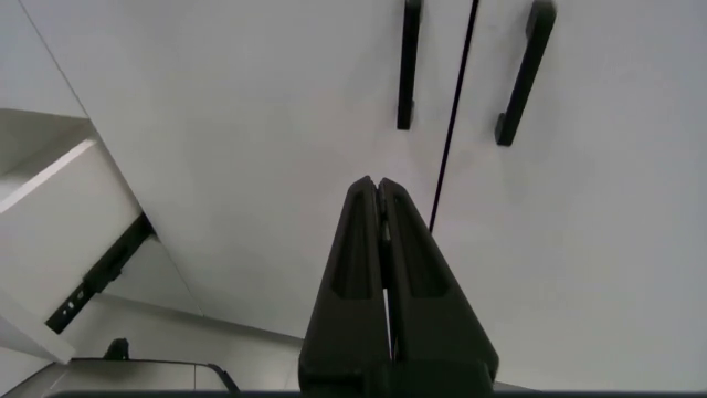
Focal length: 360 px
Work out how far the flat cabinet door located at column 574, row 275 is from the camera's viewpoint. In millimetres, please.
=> 401 millimetres
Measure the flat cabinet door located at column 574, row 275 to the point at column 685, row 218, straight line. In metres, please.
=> 0.115 metres
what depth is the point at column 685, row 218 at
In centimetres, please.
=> 32.6 centimetres
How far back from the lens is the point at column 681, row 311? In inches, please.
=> 15.8 inches
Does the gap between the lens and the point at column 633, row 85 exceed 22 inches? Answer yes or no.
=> No
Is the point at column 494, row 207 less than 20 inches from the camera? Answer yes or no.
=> Yes
